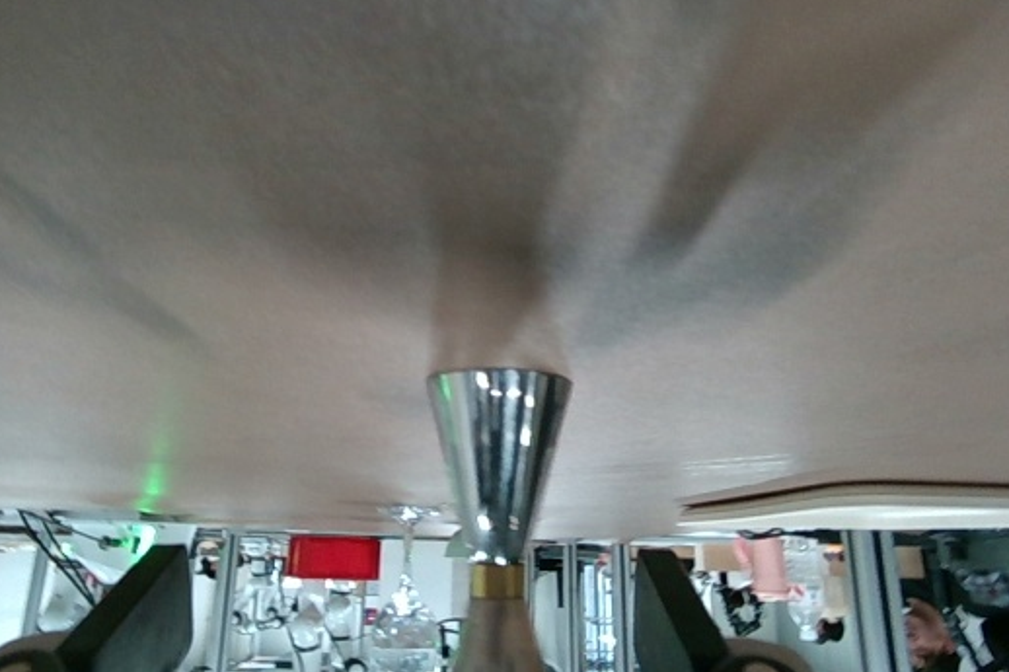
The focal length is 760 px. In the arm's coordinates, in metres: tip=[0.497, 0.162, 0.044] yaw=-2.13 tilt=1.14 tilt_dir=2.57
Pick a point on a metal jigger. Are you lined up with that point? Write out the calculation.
Metal jigger: at (499, 415)
Going straight down, the gripper lands at: (418, 357)
Gap right in the image ~ 0.020 m
Gap up in the image ~ -0.016 m
Image right, in the arm's axes = (cos(yaw), sin(yaw)) = (cos(-2.13), sin(-2.13)) = (-0.531, -0.848)
Image up, in the arm's axes = (-sin(yaw), cos(yaw)) = (0.848, -0.531)
Move = gap right * image right + gap up * image up = 0.020 * (-0.531, -0.848) + (-0.016) * (0.848, -0.531) = (-0.024, -0.008) m
Target = tip + move = (0.497, 0.162) + (-0.024, -0.008) = (0.473, 0.154) m
Length of the move = sqrt((-0.024)**2 + (-0.008)**2) = 0.025 m
Lined up (within 0.02 m)? 0.025 >= 0.02, so no
